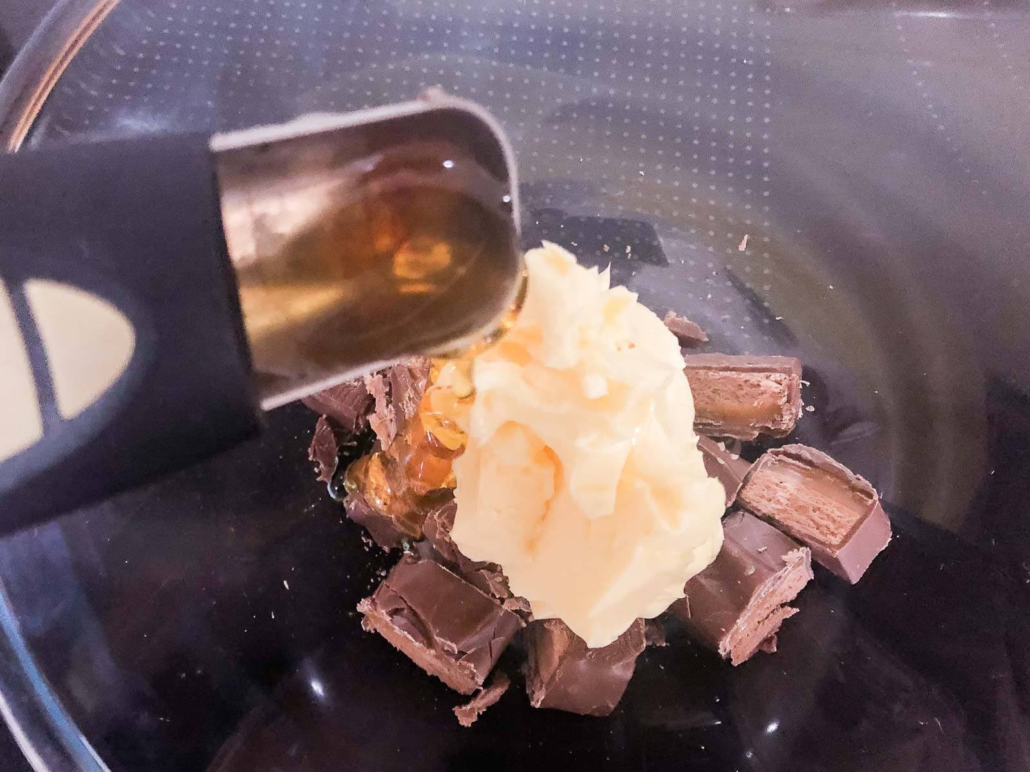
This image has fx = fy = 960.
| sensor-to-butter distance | 14.9 cm |
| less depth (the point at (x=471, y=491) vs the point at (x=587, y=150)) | the point at (x=471, y=491) |
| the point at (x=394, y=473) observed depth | 18.8 cm |
